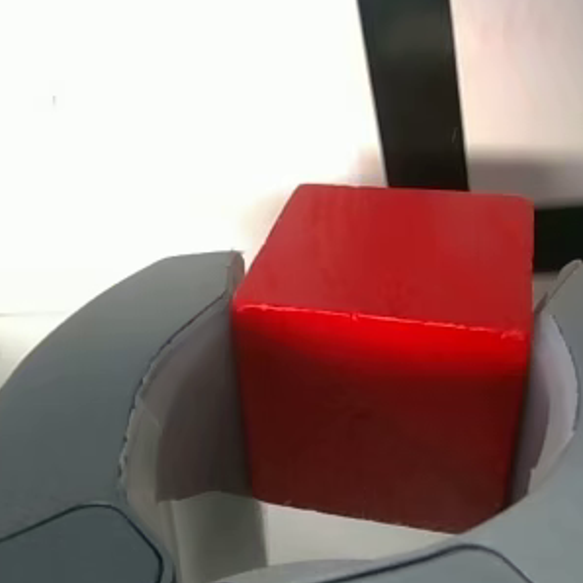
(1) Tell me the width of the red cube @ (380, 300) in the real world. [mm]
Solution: Roughly 39 millimetres.
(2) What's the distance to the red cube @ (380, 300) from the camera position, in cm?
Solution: Roughly 10.3 centimetres.
